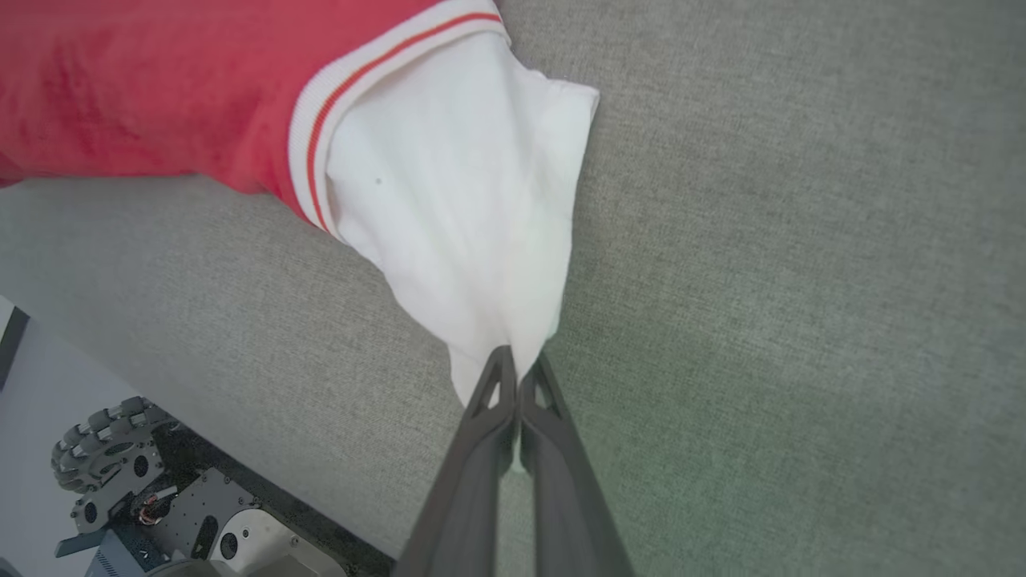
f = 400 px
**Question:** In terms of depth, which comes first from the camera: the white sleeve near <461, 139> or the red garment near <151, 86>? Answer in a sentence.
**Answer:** Comparing how far the white sleeve near <461, 139> and the red garment near <151, 86> are from the camera, the nearer is the white sleeve.

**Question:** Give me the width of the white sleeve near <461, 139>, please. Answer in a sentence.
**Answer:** The span of the white sleeve near <461, 139> from edge to edge is 7.8 centimetres.

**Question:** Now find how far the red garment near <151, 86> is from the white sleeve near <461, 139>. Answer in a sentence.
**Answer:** The distance separating the white sleeve near <461, 139> and the red garment near <151, 86> is roughly 13.0 centimetres.

